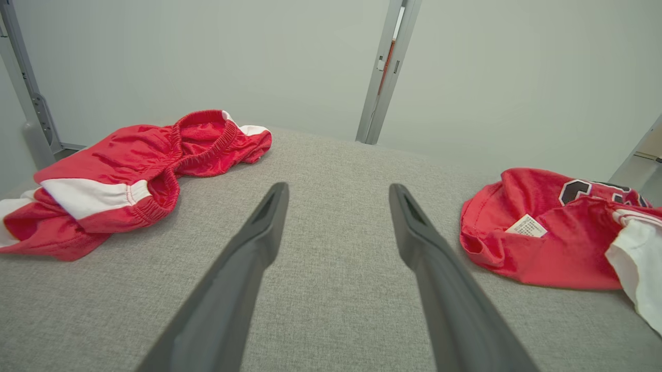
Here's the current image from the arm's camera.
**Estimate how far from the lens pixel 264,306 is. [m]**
0.188 meters.

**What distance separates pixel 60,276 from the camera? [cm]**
17.6 centimeters.

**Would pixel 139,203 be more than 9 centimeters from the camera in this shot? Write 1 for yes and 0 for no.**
1

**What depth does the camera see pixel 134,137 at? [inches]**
11.1 inches.

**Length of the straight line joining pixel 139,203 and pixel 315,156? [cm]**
23.2 centimeters.

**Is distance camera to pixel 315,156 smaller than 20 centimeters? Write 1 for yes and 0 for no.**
0

